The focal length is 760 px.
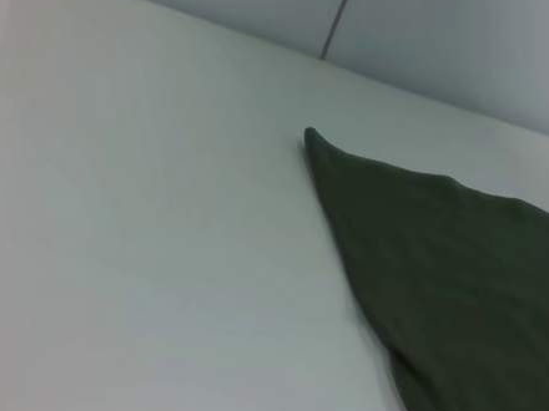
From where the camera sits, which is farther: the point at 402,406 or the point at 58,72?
the point at 58,72

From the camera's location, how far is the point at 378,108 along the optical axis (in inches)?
32.94

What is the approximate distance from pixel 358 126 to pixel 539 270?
0.798 feet

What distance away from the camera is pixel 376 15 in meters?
0.931

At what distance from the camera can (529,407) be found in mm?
399

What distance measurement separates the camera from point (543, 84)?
98.6 centimetres

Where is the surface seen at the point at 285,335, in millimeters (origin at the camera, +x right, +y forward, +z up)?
(5, 376, -65)

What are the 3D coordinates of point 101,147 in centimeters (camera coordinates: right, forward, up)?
(-11.4, 49.6, 3.8)

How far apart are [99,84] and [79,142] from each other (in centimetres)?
12.3

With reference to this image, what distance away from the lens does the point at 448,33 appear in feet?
3.109

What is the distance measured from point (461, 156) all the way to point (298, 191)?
0.947 feet

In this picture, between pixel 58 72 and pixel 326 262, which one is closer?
pixel 326 262

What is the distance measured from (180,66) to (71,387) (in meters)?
0.477

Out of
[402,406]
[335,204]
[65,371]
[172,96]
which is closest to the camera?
[65,371]

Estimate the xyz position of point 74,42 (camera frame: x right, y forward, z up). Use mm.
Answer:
(-179, 674, 146)

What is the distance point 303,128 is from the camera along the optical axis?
2.234 feet

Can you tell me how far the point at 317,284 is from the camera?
0.436 m

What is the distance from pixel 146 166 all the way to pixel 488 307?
235 millimetres

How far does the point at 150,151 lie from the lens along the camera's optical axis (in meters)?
0.520

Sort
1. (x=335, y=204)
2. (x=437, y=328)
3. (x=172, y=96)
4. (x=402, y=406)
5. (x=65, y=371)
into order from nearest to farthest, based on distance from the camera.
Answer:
(x=65, y=371) → (x=402, y=406) → (x=437, y=328) → (x=335, y=204) → (x=172, y=96)

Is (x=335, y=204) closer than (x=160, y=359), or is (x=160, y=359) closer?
(x=160, y=359)

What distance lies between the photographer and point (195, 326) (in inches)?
13.99

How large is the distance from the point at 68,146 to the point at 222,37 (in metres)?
0.435
